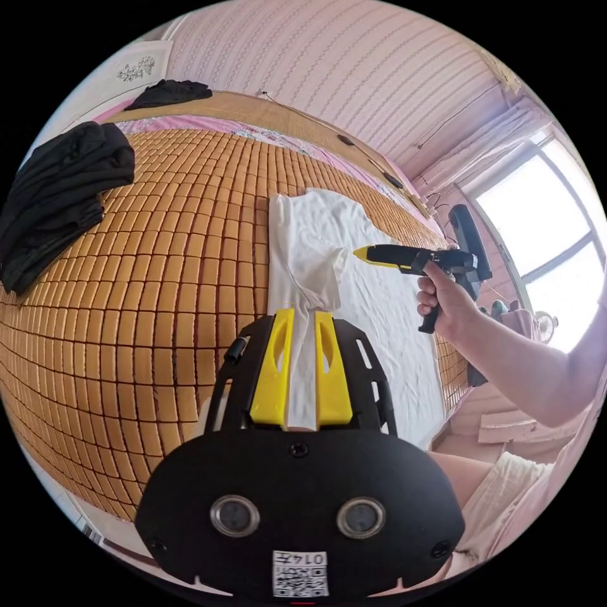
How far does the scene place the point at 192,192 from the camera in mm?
246

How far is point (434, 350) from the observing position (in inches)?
16.61

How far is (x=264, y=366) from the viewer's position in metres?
0.079

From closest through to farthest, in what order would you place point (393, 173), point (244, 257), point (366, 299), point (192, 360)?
point (192, 360), point (244, 257), point (366, 299), point (393, 173)

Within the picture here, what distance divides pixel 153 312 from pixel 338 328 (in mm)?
217

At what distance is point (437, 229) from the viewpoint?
104.5 centimetres

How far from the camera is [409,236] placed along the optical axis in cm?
63.8

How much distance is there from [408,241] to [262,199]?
22.71 inches

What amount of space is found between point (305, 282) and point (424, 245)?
0.752m

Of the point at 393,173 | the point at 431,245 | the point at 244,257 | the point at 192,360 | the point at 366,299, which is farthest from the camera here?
the point at 393,173

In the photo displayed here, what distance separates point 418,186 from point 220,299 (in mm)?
2376

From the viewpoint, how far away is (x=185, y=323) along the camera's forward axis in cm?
18.8

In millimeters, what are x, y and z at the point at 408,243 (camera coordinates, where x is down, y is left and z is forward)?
(-256, -400, 599)

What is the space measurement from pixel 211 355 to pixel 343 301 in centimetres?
23.7

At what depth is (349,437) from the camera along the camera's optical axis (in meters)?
0.048

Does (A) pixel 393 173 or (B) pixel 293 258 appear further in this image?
(A) pixel 393 173

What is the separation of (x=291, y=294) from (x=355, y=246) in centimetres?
23.3

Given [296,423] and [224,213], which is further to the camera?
[224,213]

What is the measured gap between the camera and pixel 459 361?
1.724 feet

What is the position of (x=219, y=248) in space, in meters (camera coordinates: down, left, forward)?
(-0.092, 0.132, 0.244)

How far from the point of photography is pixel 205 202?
0.253 m

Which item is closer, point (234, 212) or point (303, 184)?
point (234, 212)

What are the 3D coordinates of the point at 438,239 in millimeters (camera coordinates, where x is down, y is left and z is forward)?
(-459, -875, 931)
